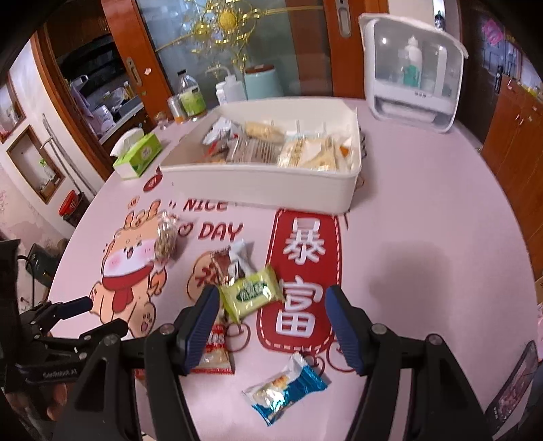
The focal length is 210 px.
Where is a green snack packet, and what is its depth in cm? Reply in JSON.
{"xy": [257, 290], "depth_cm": 22.7}
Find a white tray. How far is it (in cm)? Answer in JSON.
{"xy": [259, 184], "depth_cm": 27.3}
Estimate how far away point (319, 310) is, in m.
0.220
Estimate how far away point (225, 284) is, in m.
0.246
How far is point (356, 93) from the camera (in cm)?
52.3
